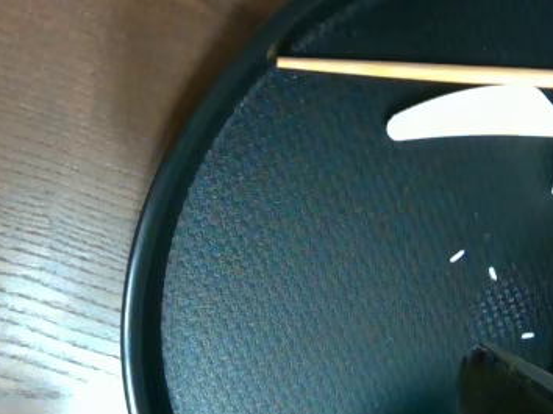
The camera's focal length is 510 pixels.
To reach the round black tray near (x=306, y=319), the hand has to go right.
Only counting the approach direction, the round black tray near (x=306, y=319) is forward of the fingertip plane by 0.115 m.
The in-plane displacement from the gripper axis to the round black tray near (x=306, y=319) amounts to 0.039 m to the right and 0.083 m down.
